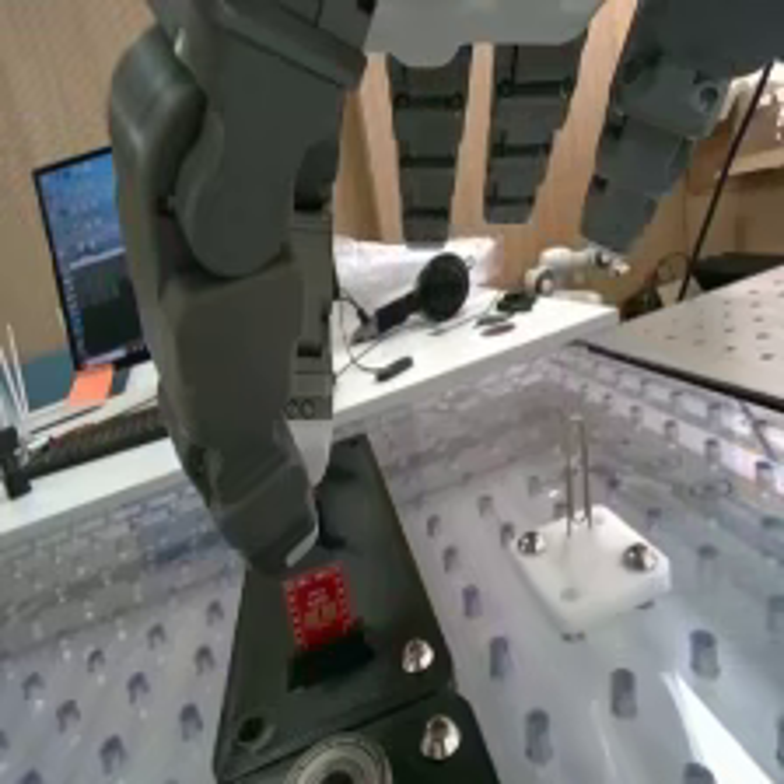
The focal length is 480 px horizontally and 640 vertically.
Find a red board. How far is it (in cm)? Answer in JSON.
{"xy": [320, 610], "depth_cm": 14.9}
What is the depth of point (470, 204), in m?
2.61
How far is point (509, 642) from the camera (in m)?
0.15
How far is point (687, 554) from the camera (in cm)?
15.9
